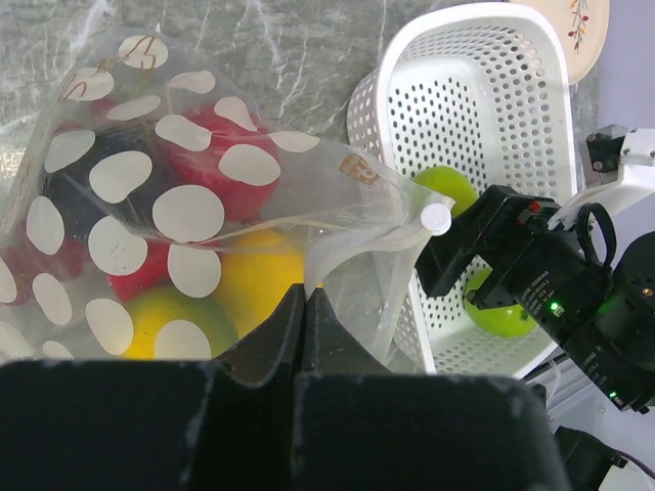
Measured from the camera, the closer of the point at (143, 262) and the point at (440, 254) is the point at (143, 262).
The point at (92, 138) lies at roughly 202 mm from the camera.
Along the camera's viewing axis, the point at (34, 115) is 260 mm out.
